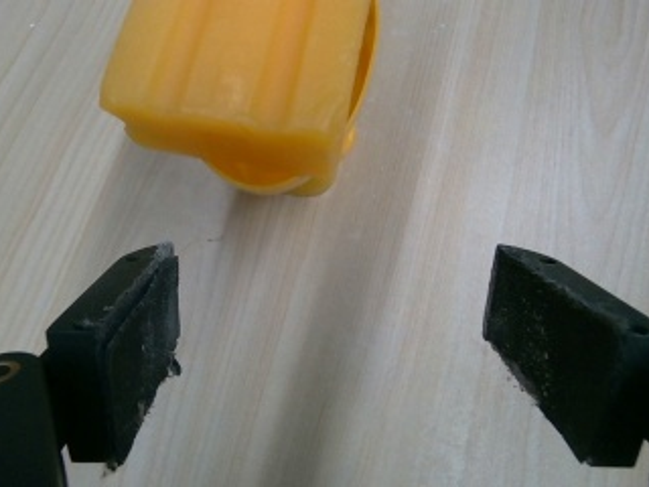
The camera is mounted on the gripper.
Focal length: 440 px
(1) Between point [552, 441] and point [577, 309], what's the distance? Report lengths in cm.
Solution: roughly 12.9 cm
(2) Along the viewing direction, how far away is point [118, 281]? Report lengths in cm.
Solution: roughly 7.7 cm
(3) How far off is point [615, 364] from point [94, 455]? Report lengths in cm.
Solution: roughly 8.2 cm
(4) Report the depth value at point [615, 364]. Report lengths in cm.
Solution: roughly 6.9 cm
